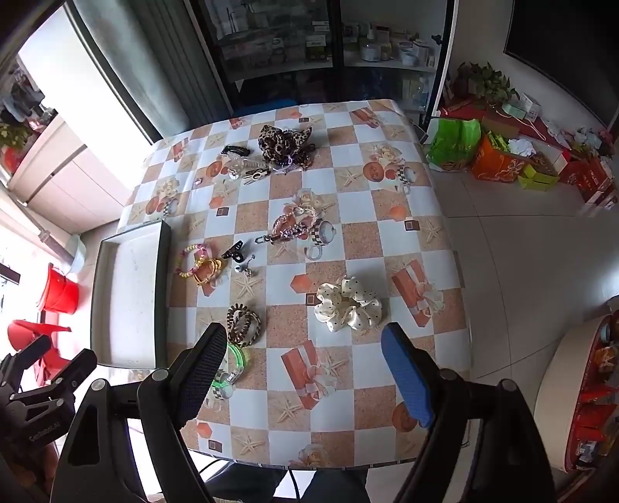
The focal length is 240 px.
(1) If the robot picked up the cream scrunchie, would it need to carry it left or right to reach the tray near [127, 315]?
A) left B) right
Solution: A)
(2) Given a maximum jaw aperture of 92 millimetres, is the cream scrunchie too wide to be grasped between the jaws?
A) Yes B) No
Solution: B)
